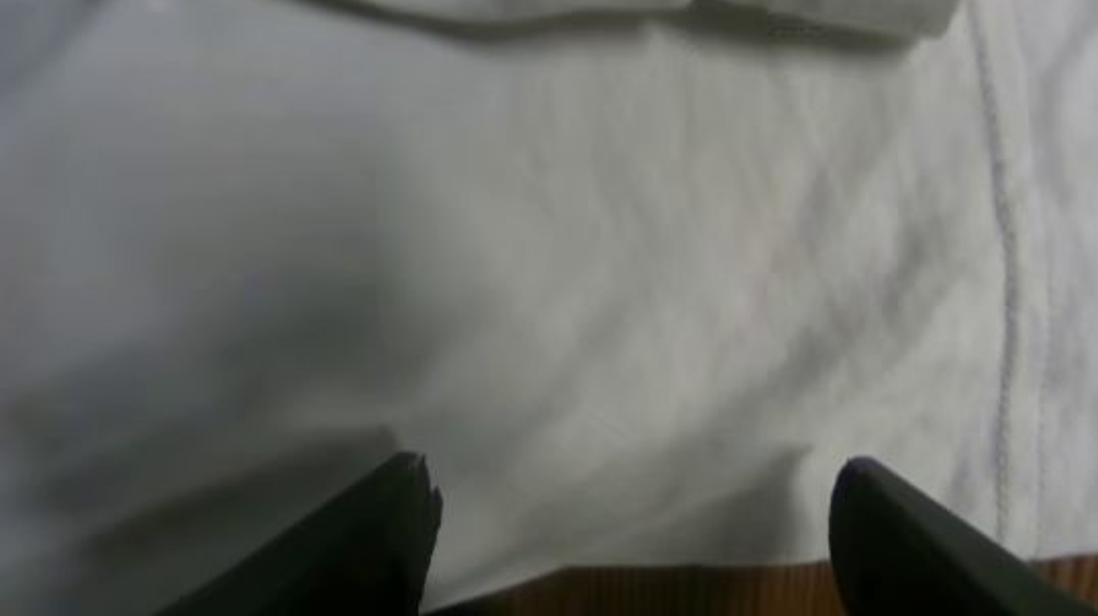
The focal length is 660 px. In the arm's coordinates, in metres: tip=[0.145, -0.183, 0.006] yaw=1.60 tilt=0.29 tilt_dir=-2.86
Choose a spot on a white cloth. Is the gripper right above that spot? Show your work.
White cloth: at (647, 258)
Going straight down, the gripper lands at: (637, 439)
Gap right in the image ≈ 0.001 m
Gap up in the image ≈ 0.031 m
Image right, in the arm's axes = (cos(yaw), sin(yaw)) = (cos(1.60), sin(1.60)) = (-0.029, 1.000)
Image up, in the arm's axes = (-sin(yaw), cos(yaw)) = (-1.000, -0.029)
Move = gap right · image right + gap up · image up = 0.001 · (-0.029, 1.000) + 0.031 · (-1.000, -0.029) = (-0.031, 0.000) m
New position = tip + move = (0.145, -0.183) + (-0.031, 0.000) = (0.114, -0.183) m
Distance to move = √((-0.031)² + 0.000²) = 0.031 m
Lined up (within 0.02 m)? 0.031 ≥ 0.02, so no
